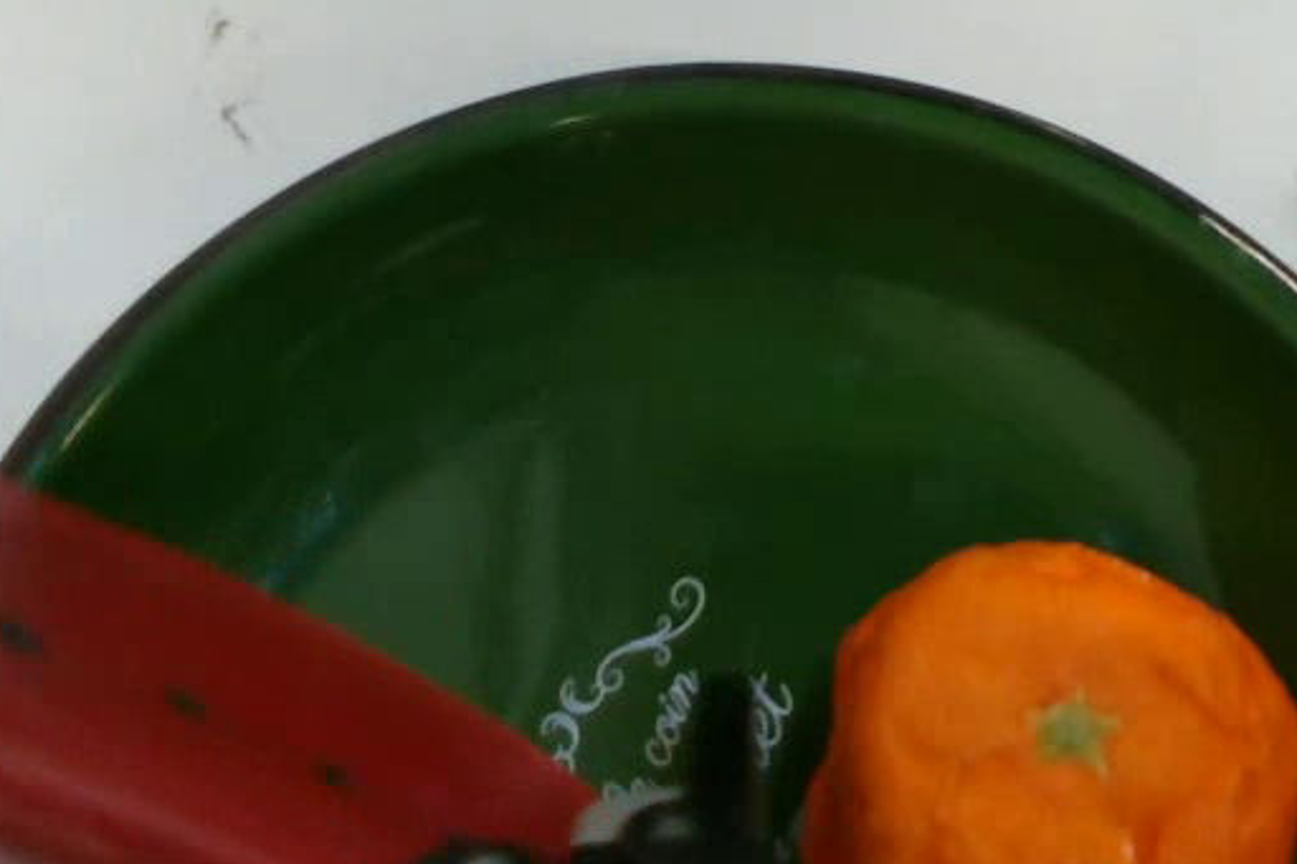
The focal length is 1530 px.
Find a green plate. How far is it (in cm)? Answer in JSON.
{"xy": [601, 383], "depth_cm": 24.4}
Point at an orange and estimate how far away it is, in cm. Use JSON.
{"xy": [1062, 776], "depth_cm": 17.5}
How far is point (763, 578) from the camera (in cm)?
23.3
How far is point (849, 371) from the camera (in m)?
0.24
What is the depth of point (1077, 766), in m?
0.17
